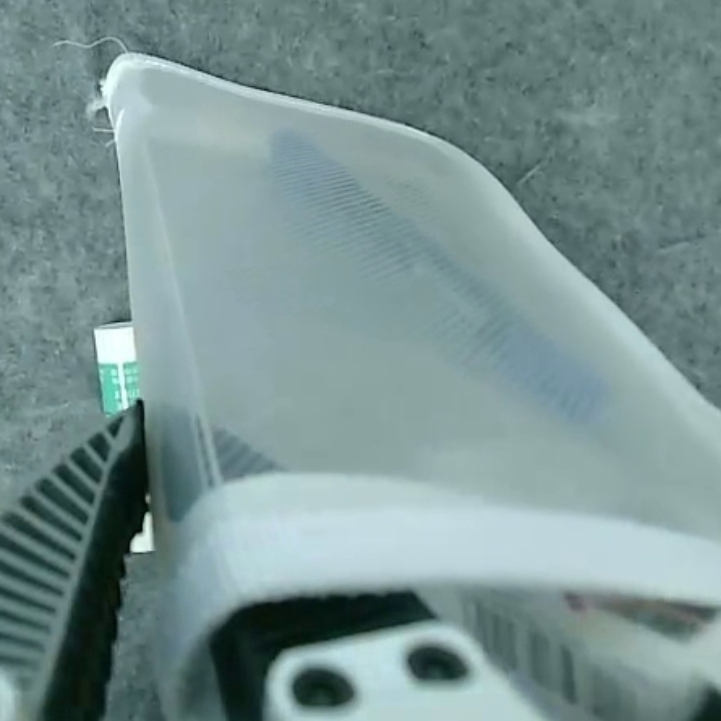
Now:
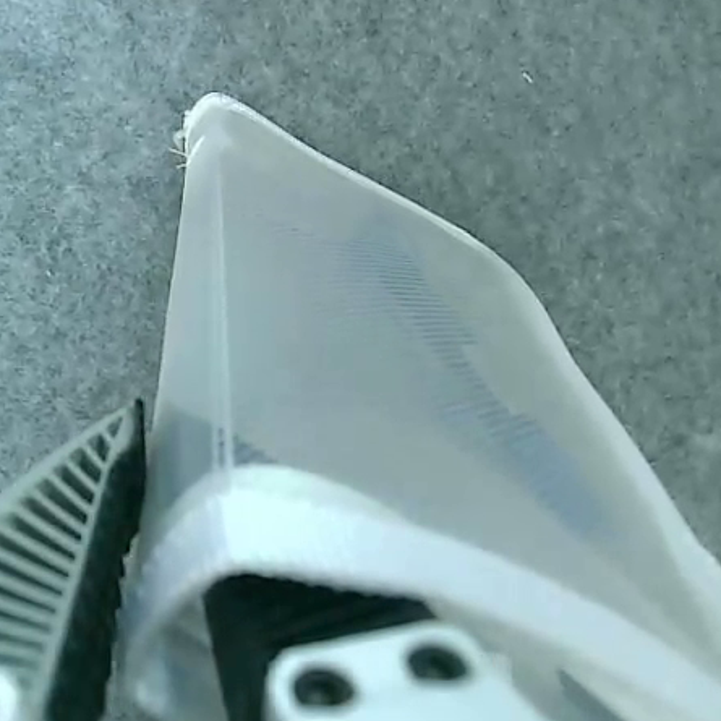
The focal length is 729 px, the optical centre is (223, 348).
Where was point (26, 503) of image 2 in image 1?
on the gripper
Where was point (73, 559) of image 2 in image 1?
on the gripper
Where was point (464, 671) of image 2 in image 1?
on the gripper
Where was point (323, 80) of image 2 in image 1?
out of view
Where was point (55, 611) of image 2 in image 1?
on the gripper
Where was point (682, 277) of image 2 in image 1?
out of view
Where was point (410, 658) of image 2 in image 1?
on the gripper
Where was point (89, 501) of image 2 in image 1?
on the gripper
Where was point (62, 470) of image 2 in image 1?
on the gripper
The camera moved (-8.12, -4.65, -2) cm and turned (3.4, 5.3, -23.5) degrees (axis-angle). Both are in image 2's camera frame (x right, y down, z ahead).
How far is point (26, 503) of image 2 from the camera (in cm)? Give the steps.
In image 1: it moves with the camera, so can't triangulate
Depth ≈ 10.3 cm
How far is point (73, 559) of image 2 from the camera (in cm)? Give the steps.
In image 1: it moves with the camera, so can't triangulate
Depth ≈ 9.3 cm
